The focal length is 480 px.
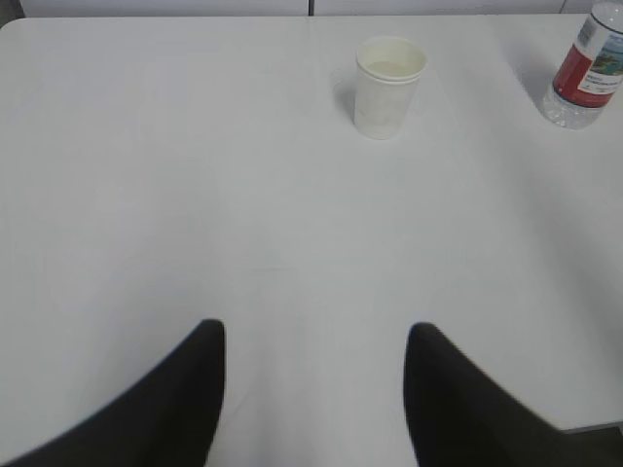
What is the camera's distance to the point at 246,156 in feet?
1.613

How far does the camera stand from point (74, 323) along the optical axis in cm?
36.5

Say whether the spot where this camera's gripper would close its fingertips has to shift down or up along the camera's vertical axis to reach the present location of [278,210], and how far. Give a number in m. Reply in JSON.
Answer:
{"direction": "up", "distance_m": 0.038}

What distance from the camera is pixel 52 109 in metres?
0.520

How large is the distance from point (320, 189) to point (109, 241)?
19.7 centimetres

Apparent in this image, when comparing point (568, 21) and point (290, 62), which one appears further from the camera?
point (568, 21)

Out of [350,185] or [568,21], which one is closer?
[350,185]

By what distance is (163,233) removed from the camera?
424 mm

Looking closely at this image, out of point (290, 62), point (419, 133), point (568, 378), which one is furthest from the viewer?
point (290, 62)

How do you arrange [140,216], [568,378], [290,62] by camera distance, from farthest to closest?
1. [290,62]
2. [140,216]
3. [568,378]

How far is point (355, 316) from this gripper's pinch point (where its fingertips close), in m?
0.267

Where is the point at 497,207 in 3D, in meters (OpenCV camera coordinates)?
(0.180, -0.009, 0.465)

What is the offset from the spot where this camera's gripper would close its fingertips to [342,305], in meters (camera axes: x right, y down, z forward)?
(0.022, 0.039, 0.267)

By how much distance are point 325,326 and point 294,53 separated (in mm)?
386

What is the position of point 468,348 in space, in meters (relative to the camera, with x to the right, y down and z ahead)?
(0.120, 0.101, 0.369)

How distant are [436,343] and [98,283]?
34.7 cm

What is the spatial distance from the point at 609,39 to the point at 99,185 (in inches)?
19.86

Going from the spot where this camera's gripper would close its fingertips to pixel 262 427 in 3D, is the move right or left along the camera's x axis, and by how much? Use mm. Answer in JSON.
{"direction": "left", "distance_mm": 36}

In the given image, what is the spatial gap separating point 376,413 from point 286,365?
0.235 feet

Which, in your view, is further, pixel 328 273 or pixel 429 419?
pixel 328 273

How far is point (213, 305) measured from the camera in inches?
15.00

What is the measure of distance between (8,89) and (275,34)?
32.5cm

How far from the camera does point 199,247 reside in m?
0.416

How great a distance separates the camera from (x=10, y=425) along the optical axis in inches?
12.48

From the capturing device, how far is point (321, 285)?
0.398m

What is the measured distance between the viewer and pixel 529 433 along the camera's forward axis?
0.245ft

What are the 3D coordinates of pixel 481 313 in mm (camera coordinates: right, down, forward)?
(137, 78, 389)
